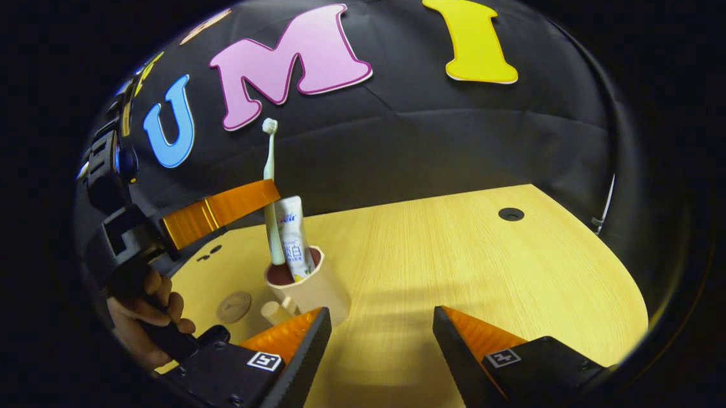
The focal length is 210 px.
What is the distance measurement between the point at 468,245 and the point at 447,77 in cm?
36.4

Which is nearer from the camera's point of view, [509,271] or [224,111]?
[509,271]

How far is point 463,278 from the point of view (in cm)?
22.8

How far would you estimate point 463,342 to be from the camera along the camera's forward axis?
7.5 centimetres

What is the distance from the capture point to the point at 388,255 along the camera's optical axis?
325 mm

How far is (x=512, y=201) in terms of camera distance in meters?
0.360

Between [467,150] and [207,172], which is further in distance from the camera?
[207,172]

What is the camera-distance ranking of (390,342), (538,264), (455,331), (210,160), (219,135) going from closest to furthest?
(455,331)
(390,342)
(538,264)
(219,135)
(210,160)

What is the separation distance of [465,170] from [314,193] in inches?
14.80

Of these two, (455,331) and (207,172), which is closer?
(455,331)

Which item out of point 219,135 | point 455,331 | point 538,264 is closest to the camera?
point 455,331

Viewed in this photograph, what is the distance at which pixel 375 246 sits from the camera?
1.183ft

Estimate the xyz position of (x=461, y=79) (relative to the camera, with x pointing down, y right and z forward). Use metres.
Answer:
(-0.294, 0.190, 0.309)

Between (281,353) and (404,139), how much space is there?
0.430 meters

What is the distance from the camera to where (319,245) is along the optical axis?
419 millimetres

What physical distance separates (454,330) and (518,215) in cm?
32.9

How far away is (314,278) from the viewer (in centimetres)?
19.5

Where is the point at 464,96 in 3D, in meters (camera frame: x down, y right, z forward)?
(-0.255, 0.198, 0.330)

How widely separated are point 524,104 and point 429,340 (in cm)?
52.6

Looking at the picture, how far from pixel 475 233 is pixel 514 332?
8.04 inches

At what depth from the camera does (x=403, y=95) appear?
0.351m

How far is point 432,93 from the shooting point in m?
0.339

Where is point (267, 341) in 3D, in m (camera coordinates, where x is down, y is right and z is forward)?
(0.084, -0.056, 0.081)
